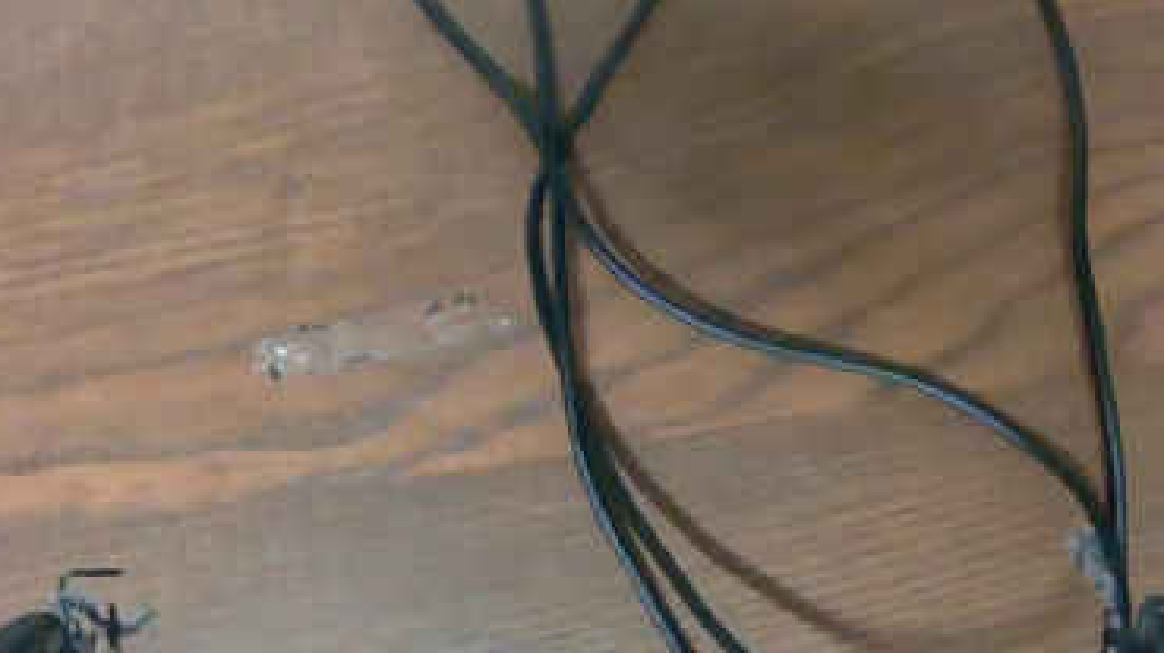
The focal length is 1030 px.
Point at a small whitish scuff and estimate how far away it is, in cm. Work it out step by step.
Pixel: (405, 332)
Opposite edges: (255, 360), (500, 315)
Size in pixels = √((500 − 255)² + (360 − 315)²) = 249 px
Real size ≈ 7.9 cm
Distance = focal length × real size ÷ size in pixels = 1030 × 7.9 ÷ 249 = 32.7 cm
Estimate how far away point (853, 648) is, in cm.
29.5
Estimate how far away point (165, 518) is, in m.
0.314
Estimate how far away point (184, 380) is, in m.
0.324
